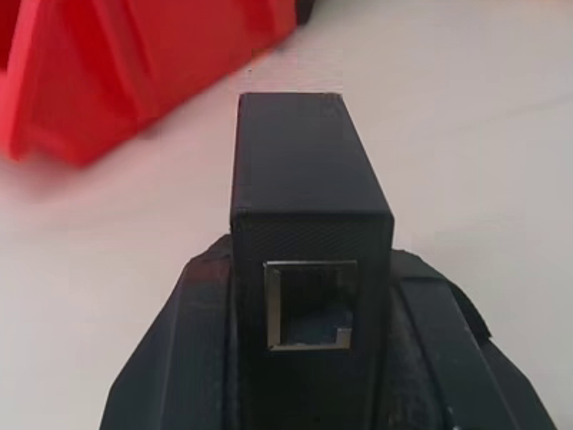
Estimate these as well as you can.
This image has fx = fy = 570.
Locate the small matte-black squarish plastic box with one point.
(x=307, y=259)
